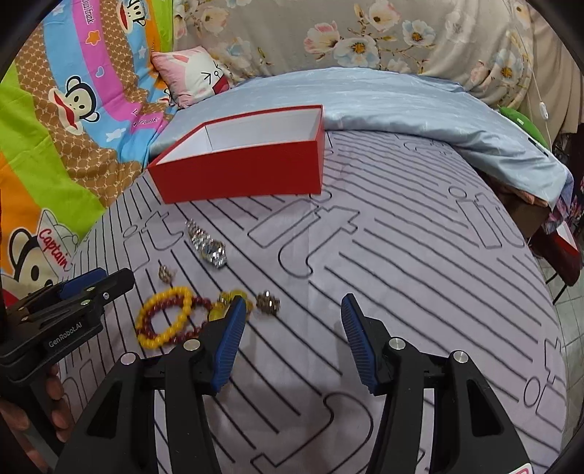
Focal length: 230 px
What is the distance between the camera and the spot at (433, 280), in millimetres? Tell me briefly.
Maybe 155 mm.
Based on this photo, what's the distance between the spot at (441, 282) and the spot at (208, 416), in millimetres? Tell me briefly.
roughly 199 mm
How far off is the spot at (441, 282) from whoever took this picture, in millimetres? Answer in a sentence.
It's about 152 mm away.
